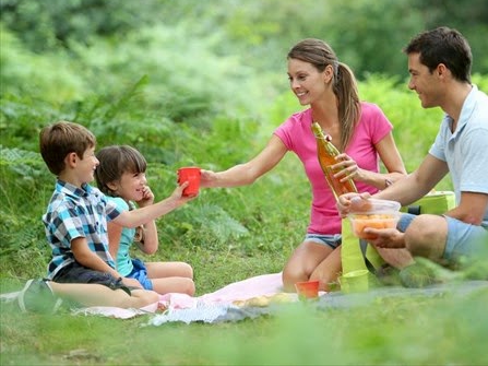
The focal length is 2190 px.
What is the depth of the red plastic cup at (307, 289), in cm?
1039.1
